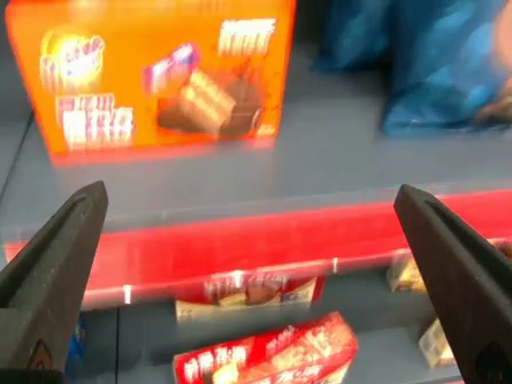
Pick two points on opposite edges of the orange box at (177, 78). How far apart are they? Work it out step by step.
Real size ≈ 18.5 cm
Endpoints: (23, 78), (284, 78)
Size in the image = 284 - 23 = 261 px
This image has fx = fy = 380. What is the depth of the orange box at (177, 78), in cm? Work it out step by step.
Depth = focal length · real size / size in the image = 380 · 18.5 / 261 = 26.9 cm
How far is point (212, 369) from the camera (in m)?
0.481
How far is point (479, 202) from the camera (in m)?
0.268
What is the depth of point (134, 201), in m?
0.250
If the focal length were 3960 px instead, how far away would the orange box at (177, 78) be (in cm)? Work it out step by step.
Depth = focal length · real size / size in the image = 3960 · 18.5 / 261 = 280.7 cm
